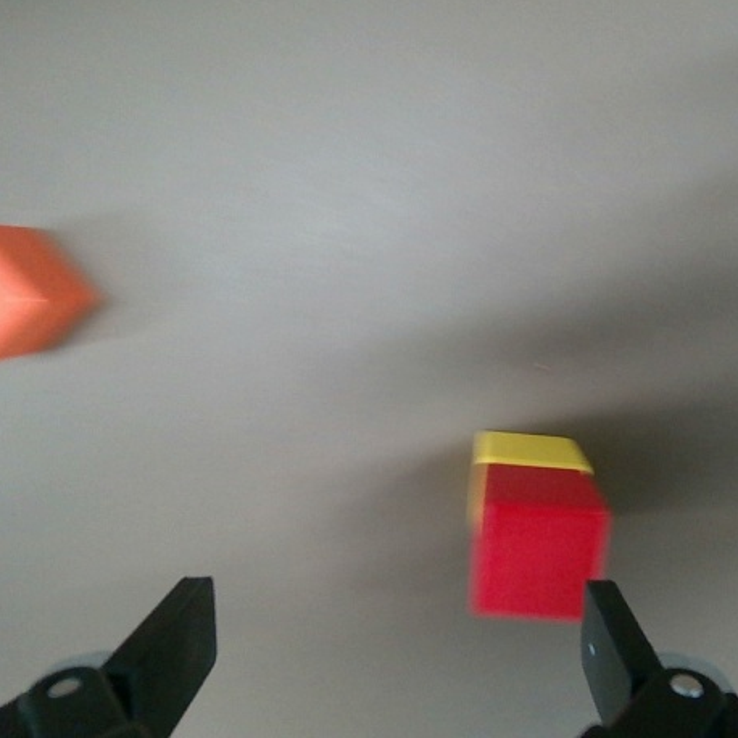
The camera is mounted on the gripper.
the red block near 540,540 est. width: 4.8 cm.
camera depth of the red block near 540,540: 23.2 cm.
